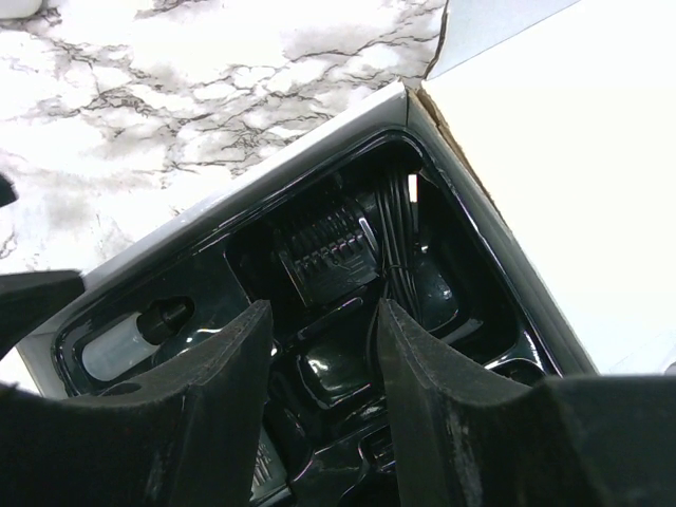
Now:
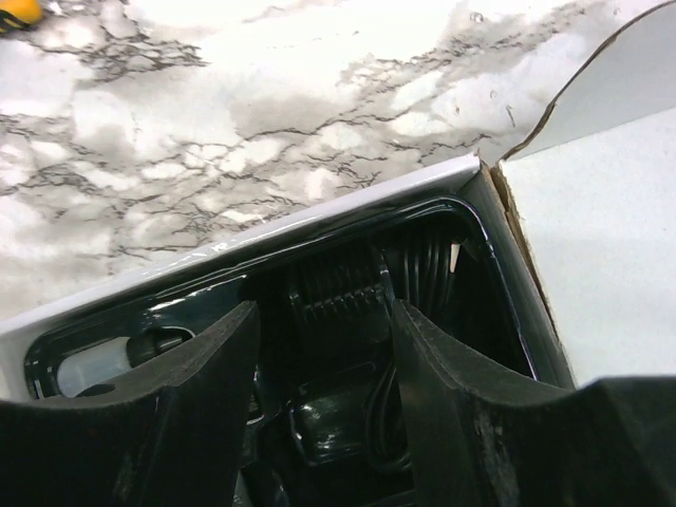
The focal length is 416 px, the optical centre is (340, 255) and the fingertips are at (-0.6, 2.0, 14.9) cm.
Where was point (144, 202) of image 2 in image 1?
[196, 120]
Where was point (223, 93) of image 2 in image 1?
[272, 18]
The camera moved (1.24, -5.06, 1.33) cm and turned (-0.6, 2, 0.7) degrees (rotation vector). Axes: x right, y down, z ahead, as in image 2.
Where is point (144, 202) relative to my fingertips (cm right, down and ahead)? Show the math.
Match in image 1: (196, 120)
Lens distortion: small
With the camera's turn undone = (196, 120) rotated by (0.6, -2, -0.7) degrees = (177, 115)
Parallax in y = 115 - 202 = -87 px
Pixels from centre = 115 - 255 = -140 px
Depth = (focal length * move down - pixels from centre * move ahead) / parallax = (416 * (-5.06) - (-140) * 1.33) / (-87) = (-2104.96 - (-186.2)) / (-87) = -1918.76 / (-87) = 22.1 cm
Right of the camera: about -10.5 cm
Down from the camera: about -2.9 cm
From the fingertips = (right, down, depth) - fingertips = (-10.5, -2.9, 22.1) - (-0.6, 2.0, 14.9) = (-9.9, -4.9, 7.2) cm
If I closed now, would that point be between the fingertips? no
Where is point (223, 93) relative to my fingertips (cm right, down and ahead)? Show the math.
Match in image 1: (272, 18)
Lens distortion: small
With the camera's turn undone = (272, 18) rotated by (0.6, -2, -0.7) degrees = (254, 12)
Parallax in y = 12 - 93 = -81 px
Pixels from centre = 12 - 255 = -243 px
Depth = (focal length * move down - pixels from centre * move ahead) / parallax = (416 * (-5.06) - (-243) * 1.33) / (-81) = (-2104.96 - (-323.19)) / (-81) = -1781.77 / (-81) = 22.0 cm
Right of the camera: about -6.3 cm
Down from the camera: about -8.7 cm
From the fingertips = (right, down, depth) - fingertips = (-6.3, -8.7, 22.0) - (-0.6, 2.0, 14.9) = (-5.7, -10.7, 7.1) cm
If I closed now, would that point be between the fingertips? no
